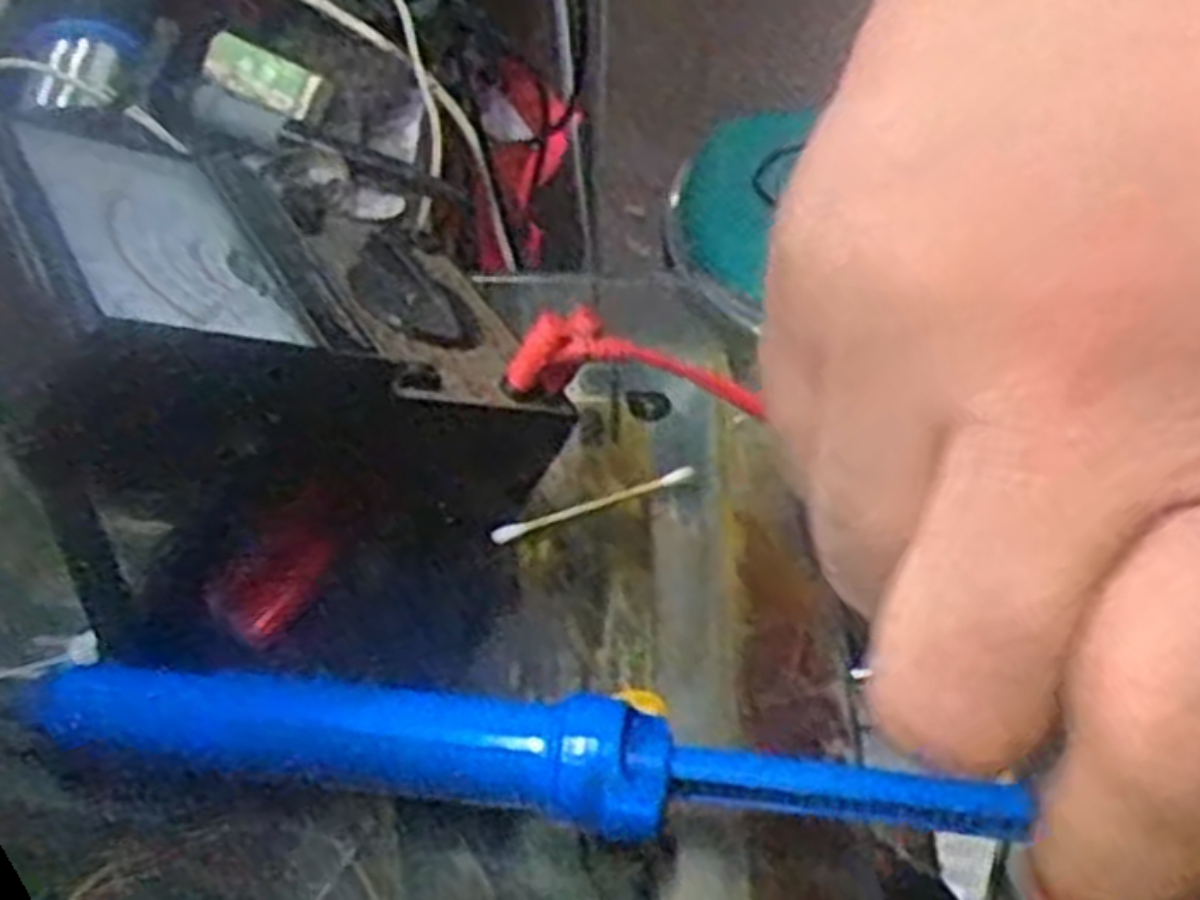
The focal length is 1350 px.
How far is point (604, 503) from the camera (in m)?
0.435
